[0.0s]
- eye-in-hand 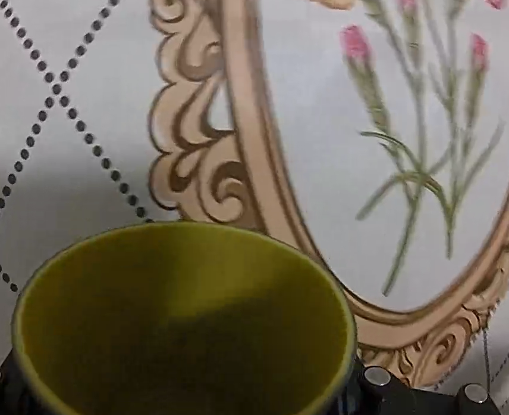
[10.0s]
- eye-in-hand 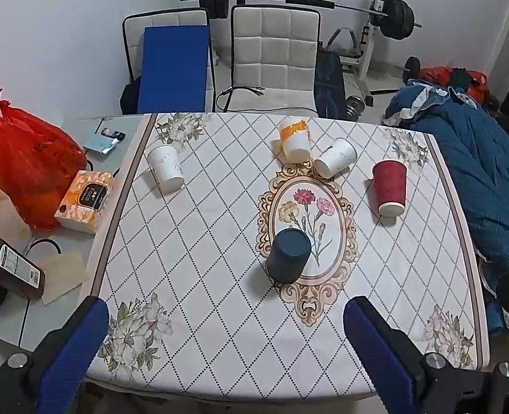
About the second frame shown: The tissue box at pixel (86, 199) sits fifty-six centimetres from the camera.
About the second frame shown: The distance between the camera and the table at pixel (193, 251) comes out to fifty-seven centimetres.
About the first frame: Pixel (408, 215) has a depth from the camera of thirteen centimetres.
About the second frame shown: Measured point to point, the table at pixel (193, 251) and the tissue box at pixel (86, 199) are twenty-six centimetres apart.
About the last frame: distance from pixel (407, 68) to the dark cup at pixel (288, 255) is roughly two hundred sixty-one centimetres
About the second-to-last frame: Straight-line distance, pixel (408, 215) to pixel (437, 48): seven centimetres.
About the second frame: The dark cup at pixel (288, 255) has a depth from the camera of forty-six centimetres.
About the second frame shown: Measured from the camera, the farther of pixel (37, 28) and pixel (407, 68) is pixel (407, 68).
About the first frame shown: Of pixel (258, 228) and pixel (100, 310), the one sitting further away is pixel (258, 228).
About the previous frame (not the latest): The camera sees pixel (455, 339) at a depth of sixteen centimetres.
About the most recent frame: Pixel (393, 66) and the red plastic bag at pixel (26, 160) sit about two hundred eighty-three centimetres from each other.
